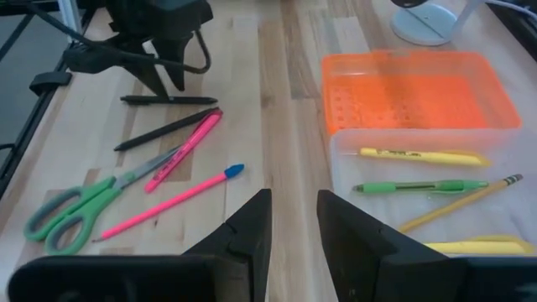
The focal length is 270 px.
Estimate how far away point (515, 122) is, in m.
0.304
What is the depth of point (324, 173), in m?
0.320
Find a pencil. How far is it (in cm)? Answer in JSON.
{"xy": [457, 204], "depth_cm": 28.4}
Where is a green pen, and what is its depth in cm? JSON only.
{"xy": [412, 186], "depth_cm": 29.6}
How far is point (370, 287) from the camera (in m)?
0.063
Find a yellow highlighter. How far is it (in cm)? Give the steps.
Pixel: (419, 157)
Edge pixels: (358, 153), (486, 160)
Size in the image = √((486 − 358)² + (160 − 153)²) = 128 px
True size ≈ 14.1 cm
Depth = focal length × true size / size in the image = 270 × 14.1 / 128 = 29.7 cm
